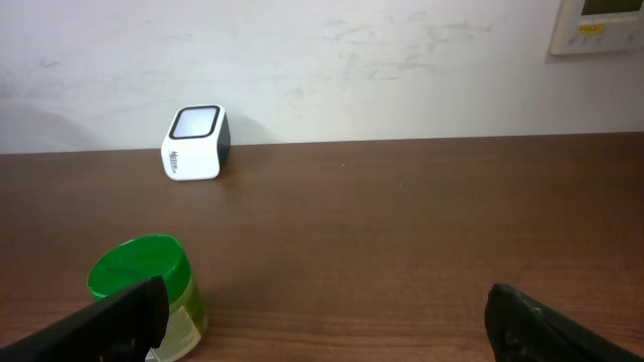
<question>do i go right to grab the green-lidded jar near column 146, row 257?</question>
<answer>No.</answer>
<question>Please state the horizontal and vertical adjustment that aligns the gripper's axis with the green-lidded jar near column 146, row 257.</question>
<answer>Left by 13.0 centimeters, then down by 8.3 centimeters.</answer>
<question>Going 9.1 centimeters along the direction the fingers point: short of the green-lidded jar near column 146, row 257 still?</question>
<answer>Yes.</answer>
